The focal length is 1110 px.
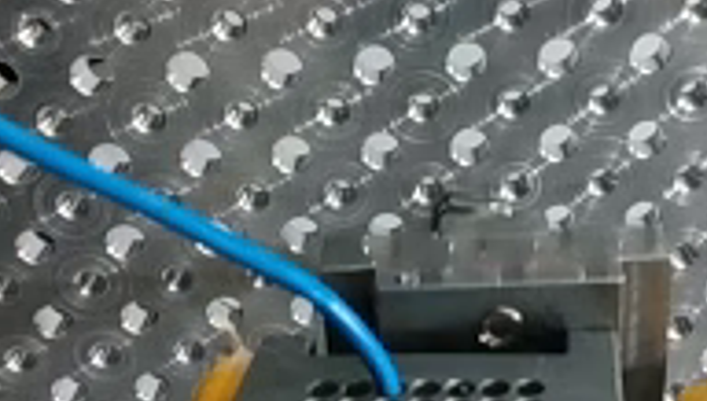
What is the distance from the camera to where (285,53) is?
0.241 meters

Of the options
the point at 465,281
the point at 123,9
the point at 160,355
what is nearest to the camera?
the point at 465,281

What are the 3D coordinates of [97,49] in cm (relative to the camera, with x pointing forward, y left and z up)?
(24.4, 5.4, 3.2)

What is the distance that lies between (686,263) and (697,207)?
0.59 inches

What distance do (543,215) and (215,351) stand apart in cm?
8.6

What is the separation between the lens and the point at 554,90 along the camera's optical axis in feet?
0.789

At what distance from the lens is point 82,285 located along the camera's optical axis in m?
0.268

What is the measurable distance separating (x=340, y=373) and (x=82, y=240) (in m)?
0.151

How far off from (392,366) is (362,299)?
0.040 feet

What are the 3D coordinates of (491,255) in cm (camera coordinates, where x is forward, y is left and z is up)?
(12.8, -1.6, -0.6)

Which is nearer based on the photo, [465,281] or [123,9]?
[465,281]

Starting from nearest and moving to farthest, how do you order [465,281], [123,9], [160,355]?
[465,281] → [123,9] → [160,355]

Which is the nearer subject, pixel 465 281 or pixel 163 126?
pixel 465 281

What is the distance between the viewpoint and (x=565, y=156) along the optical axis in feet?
0.810

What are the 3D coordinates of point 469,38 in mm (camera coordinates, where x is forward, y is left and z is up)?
(237, -25, 35)

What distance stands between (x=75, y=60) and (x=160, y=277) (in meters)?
0.054

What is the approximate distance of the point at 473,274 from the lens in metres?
0.125

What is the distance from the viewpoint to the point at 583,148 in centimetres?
24.6

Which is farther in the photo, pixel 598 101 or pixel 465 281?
pixel 598 101

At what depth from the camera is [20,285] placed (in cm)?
26.8

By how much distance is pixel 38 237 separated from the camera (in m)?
0.264

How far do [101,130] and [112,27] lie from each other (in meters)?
0.024

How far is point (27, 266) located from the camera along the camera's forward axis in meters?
0.266
